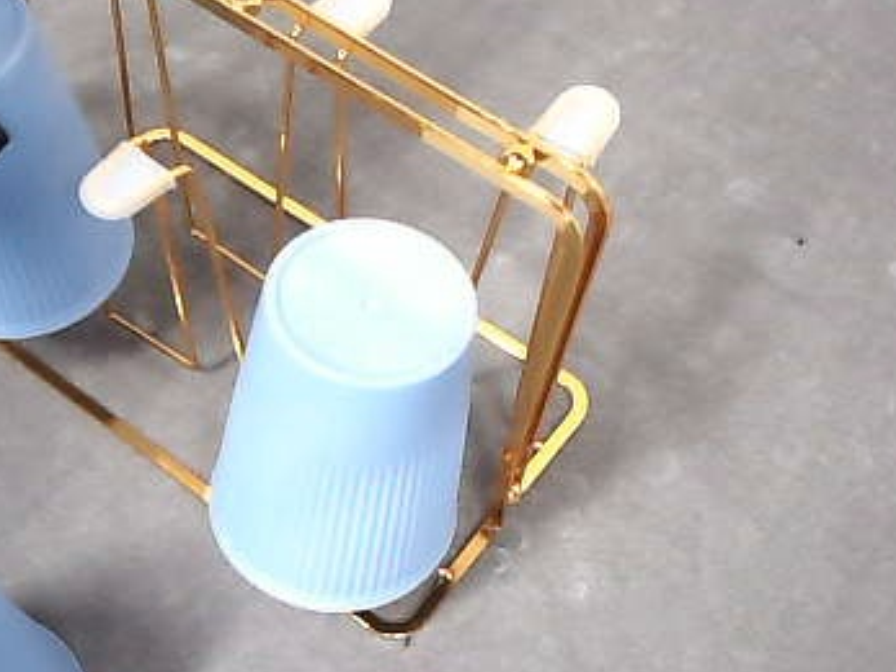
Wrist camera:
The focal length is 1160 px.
> Sanity check: how long is the cup near x=339, y=463 really (inches)? A rough figure will do. Don't use digits.
five inches
> What's the distance to the cup near x=339, y=463 from the camera position (inches)? A rough figure will do. Don't use digits.
twelve inches
> Does the cup near x=339, y=463 measure wider than 2 inches across?
yes
